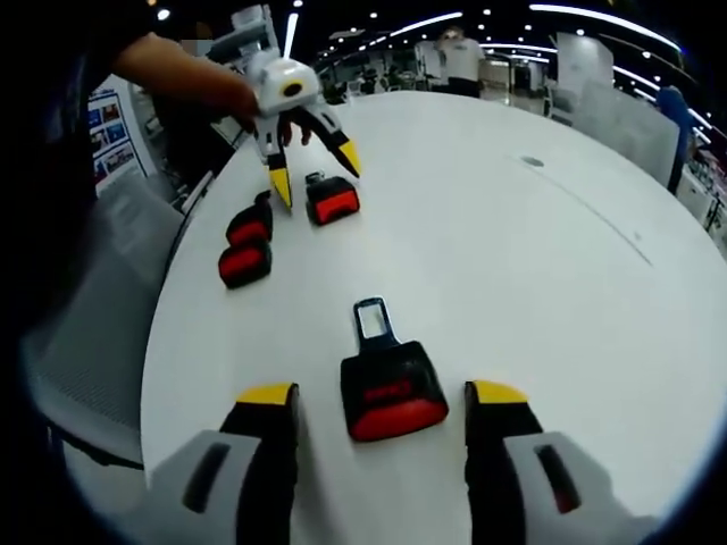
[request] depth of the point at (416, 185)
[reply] About 27.5 cm.
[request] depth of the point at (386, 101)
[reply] About 93.5 cm.
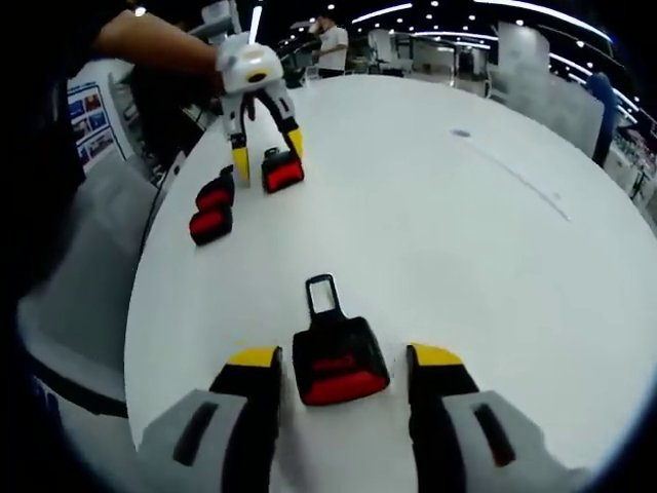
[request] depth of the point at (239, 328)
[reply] About 14.9 cm.
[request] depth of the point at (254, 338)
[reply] About 14.3 cm.
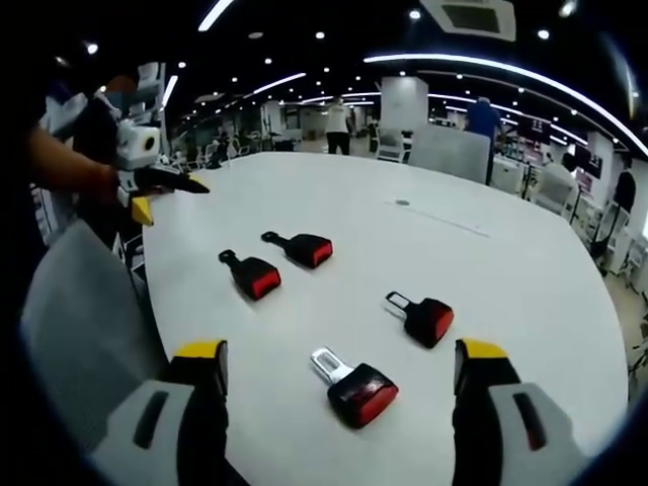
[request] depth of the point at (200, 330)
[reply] About 22.0 cm.
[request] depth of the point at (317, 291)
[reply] About 28.4 cm.
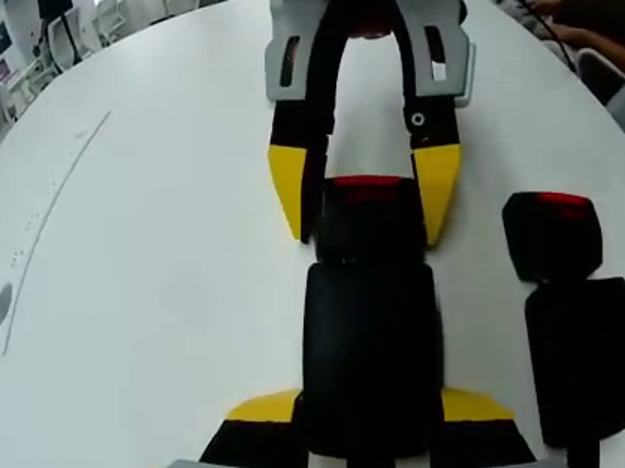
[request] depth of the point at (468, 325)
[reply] About 12.8 cm.
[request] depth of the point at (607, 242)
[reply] About 13.1 cm.
